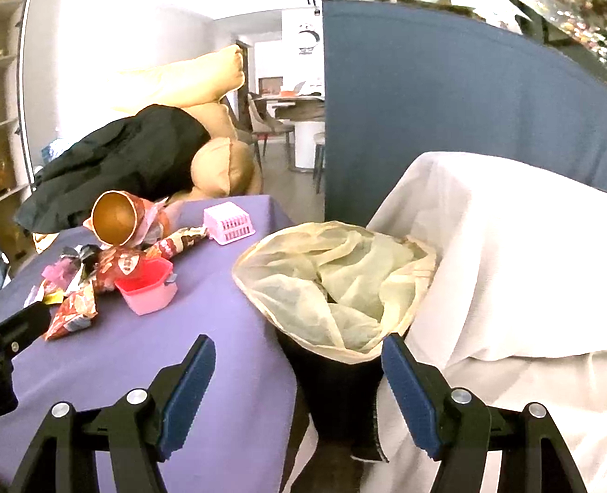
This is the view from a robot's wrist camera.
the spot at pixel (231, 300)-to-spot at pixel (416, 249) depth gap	9.2 centimeters
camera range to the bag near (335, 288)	35.0 centimeters
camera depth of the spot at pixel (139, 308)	25.6 centimeters
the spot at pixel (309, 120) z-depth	266.1 centimeters
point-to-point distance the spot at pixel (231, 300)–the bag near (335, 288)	13.2 centimeters
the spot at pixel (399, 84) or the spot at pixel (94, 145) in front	the spot at pixel (399, 84)
